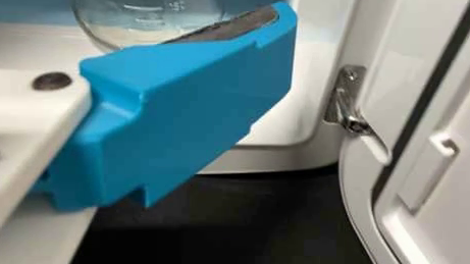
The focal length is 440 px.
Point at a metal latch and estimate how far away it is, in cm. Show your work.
Location: (343, 112)
Opposite edges: (342, 69), (349, 131)
Span in the image = √((349 - 342)² + (131 - 69)²) = 62 px
Physical span ≈ 2.7 cm
Depth = focal length · physical span / span in the image = 440 · 2.7 / 62 = 19.2 cm
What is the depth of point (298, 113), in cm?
22.5
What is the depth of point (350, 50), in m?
0.183
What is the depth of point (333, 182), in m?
0.234
